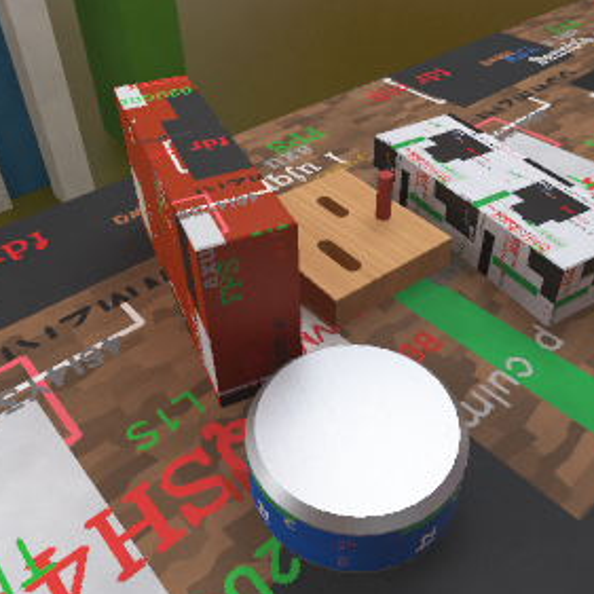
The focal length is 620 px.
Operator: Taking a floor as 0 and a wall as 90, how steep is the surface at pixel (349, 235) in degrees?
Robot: 1
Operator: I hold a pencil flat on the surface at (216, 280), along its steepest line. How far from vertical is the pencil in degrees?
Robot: 0
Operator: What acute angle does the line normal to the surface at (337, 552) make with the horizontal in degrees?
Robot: 0
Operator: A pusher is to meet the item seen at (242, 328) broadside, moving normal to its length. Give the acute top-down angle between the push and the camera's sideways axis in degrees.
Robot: 22
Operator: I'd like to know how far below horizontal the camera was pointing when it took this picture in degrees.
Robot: 42
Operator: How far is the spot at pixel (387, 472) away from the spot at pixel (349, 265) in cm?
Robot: 14.4
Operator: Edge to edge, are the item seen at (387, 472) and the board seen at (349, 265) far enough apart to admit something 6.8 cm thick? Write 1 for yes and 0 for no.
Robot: 0
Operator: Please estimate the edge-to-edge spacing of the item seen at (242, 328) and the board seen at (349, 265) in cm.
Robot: 0.7
